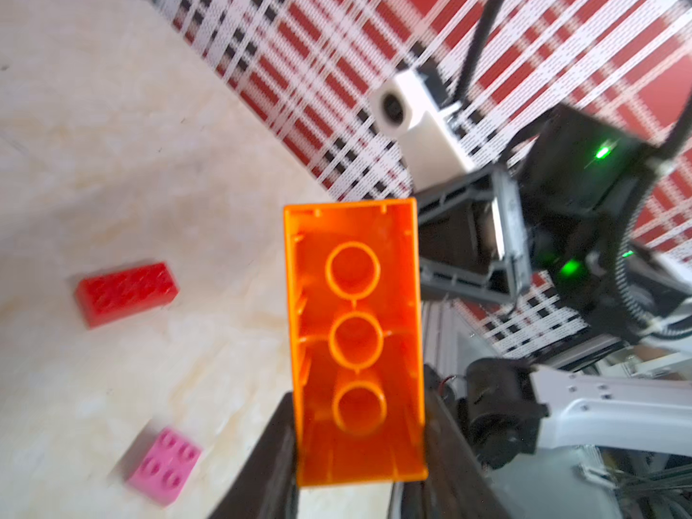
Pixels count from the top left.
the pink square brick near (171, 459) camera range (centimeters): 22.0
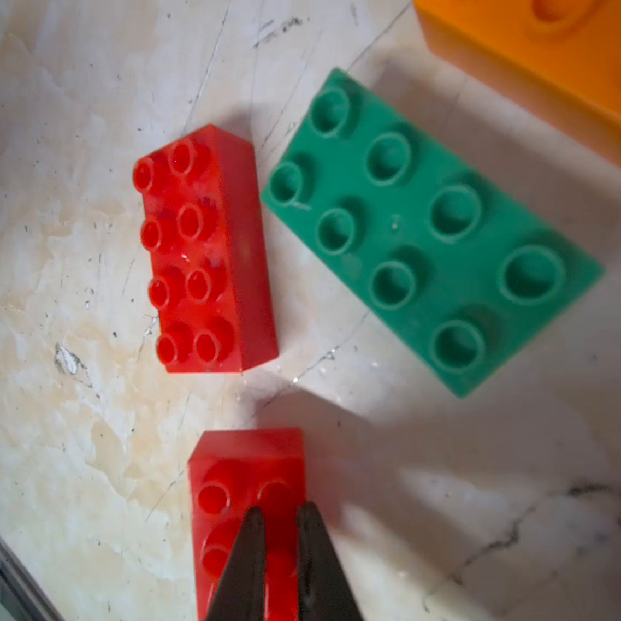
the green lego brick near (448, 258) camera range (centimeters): 7.2
